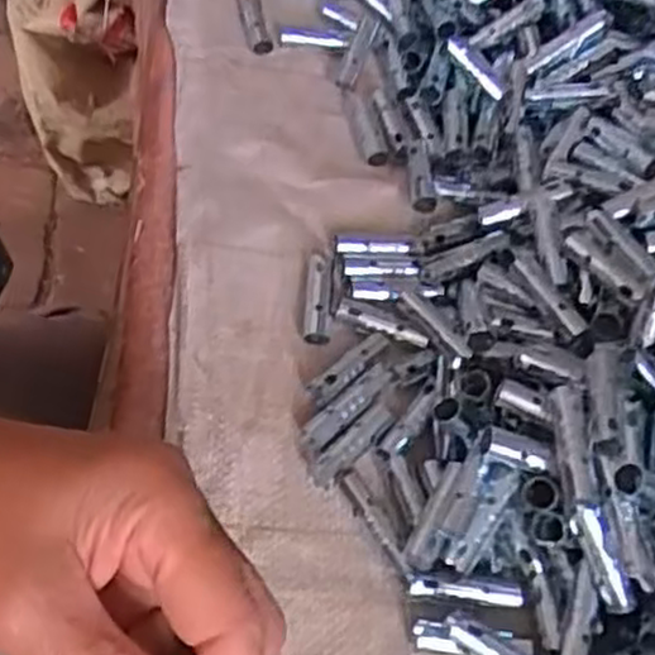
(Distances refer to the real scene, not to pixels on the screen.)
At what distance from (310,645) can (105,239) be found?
695 mm

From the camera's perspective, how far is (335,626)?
322mm

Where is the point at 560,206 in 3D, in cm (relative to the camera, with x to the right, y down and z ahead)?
(9.9, -5.3, 39.4)

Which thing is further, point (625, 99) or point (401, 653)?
point (625, 99)

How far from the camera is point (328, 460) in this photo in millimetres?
338

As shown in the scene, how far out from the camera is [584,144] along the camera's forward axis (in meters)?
0.406

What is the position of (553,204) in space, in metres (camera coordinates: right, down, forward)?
(0.094, -0.052, 0.385)

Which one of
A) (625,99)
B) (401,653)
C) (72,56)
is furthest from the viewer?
(72,56)

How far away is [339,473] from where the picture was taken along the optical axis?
33.7cm

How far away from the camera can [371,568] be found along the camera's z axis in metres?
0.333

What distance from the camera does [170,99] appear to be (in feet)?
1.372

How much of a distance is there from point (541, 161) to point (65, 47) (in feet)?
1.852

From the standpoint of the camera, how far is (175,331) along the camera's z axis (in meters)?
0.357

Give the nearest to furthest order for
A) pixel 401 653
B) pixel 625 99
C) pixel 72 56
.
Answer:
pixel 401 653, pixel 625 99, pixel 72 56

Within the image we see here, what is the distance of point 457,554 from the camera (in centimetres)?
32.7

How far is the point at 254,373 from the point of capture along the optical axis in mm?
358

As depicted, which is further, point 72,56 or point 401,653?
point 72,56

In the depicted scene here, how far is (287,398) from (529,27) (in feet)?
0.722

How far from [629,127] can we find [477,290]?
0.322 ft

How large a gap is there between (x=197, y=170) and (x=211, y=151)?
0.049 ft

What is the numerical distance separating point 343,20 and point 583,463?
0.858ft

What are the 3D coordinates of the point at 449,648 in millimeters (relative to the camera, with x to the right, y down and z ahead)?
(40, 108, 316)
